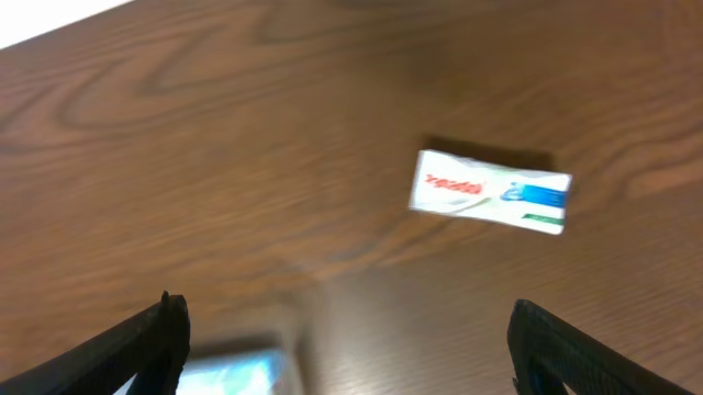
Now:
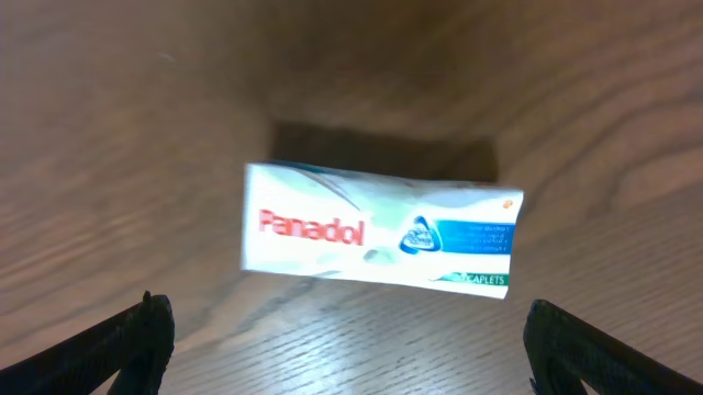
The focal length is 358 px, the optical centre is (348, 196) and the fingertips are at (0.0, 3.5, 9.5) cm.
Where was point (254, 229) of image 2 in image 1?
[420, 184]
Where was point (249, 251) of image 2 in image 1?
[416, 196]
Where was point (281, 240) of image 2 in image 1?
[435, 190]
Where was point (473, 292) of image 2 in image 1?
[542, 227]
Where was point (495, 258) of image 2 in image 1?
[555, 209]
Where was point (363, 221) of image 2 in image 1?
[481, 182]
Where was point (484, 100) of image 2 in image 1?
[548, 132]
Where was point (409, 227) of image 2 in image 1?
[507, 187]
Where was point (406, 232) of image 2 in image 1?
[506, 189]
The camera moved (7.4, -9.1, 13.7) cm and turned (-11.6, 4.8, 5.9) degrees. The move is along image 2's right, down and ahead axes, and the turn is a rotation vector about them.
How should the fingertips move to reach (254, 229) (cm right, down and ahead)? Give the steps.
Match in image 1: (420, 184)
Lens distortion: small
Corrected for the turn = (420, 184) rotated by (11.6, -4.8, -5.9) degrees = (385, 105)
Parallax in x = 385 − 254 = 131 px
Pixels from centre = 385 − 348 = 37 px
Depth = (focal length × move right − pixels from centre × move ahead) ÷ parallax = (358 × 7.4 − 37 × 13.7) ÷ 131 = (2649.2 − 506.9) ÷ 131 = 2142.3 ÷ 131 = 16.4 cm
Right of the camera = (x − centre x) × depth ÷ focal length = (254 − 348) × 16.4 ÷ 358 = -4.3 cm
Down from the camera = (y − centre y) × depth ÷ focal length = (229 − 196) × 16.4 ÷ 358 = 1.5 cm
Offset = (right, down, depth) − fingertips = (-4.3, 1.5, 16.4) − (0.0, 3.5, 9.5) = (-4.3, -2.0, 6.9) cm
Between the fingers? no
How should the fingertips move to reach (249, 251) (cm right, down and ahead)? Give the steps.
Match in image 1: (416, 196)
Lens distortion: small
Corrected for the turn = (416, 196) rotated by (11.6, -4.8, -5.9) degrees = (382, 117)
Parallax in y = 117 − 251 = -134 px
Pixels from centre = 117 − 196 = -79 px
Depth = (focal length × move down − pixels from centre × move ahead) ÷ parallax = (358 × (-9.1) − (-79) × 13.7) ÷ (-134) = (-3257.8 − (-1082.3)) ÷ (-134) = -2175.5 ÷ (-134) = 16.2 cm
Right of the camera = (x − centre x) × depth ÷ focal length = (249 − 348) × 16.2 ÷ 358 = -4.5 cm
Down from the camera = (y − centre y) × depth ÷ focal length = (251 − 196) × 16.2 ÷ 358 = 2.5 cm
Offset = (right, down, depth) − fingertips = (-4.5, 2.5, 16.2) − (0.0, 3.5, 9.5) = (-4.5, -1.0, 6.7) cm
Between the fingers? no
